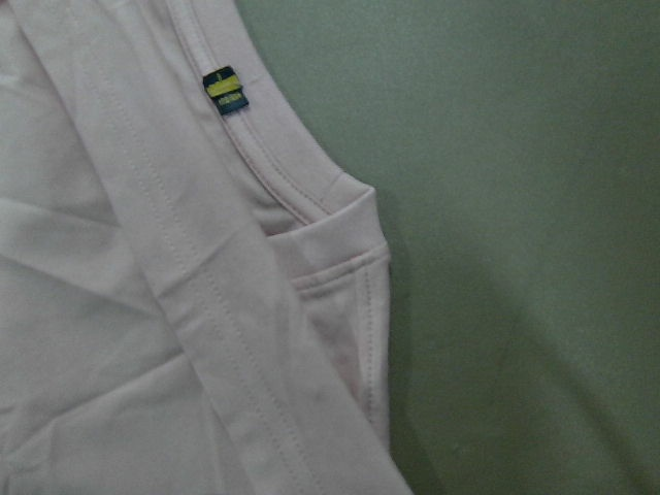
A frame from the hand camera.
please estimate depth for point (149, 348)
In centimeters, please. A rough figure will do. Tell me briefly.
Roughly 16 centimetres.
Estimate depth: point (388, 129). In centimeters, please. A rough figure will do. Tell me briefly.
17 centimetres.
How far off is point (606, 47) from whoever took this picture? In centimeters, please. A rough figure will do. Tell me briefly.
Maybe 17 centimetres.
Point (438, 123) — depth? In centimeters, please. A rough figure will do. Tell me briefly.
17 centimetres from the camera.
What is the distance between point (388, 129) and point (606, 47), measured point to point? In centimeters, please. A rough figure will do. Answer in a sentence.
I get 8 centimetres.
